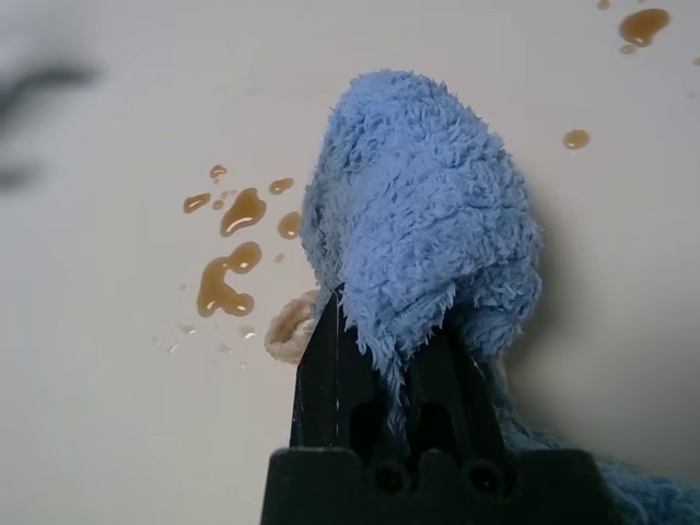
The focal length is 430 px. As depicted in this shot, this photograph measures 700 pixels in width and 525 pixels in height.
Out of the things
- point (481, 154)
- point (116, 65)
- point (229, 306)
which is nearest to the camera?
point (481, 154)

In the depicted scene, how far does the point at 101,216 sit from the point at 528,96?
0.204 meters

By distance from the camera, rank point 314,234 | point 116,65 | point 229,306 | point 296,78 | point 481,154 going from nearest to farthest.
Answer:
point 481,154
point 314,234
point 229,306
point 296,78
point 116,65

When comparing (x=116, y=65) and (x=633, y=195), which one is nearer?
(x=633, y=195)

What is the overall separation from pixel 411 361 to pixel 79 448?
144mm

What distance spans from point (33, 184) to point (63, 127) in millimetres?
45

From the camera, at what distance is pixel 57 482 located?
15.6 centimetres

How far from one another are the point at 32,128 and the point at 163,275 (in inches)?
7.87

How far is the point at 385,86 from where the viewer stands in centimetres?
10.7

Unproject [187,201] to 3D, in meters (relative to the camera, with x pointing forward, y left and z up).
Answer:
(0.197, 0.072, 0.028)

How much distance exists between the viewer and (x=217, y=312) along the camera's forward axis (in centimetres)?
16.2

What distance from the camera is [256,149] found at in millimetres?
194

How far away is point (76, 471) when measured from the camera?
0.155 metres

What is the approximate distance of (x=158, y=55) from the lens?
269mm

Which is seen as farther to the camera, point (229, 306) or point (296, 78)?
point (296, 78)

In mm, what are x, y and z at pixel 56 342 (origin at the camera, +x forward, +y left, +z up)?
(190, 128, -36)

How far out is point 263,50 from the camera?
0.744 ft

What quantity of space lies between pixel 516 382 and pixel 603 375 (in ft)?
0.069

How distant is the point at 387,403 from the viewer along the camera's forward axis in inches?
3.22

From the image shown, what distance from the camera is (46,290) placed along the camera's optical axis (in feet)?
0.684

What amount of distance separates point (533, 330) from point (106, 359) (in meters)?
0.160

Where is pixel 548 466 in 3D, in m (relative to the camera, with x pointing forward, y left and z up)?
(0.061, -0.029, -0.029)

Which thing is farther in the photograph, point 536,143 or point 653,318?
point 536,143
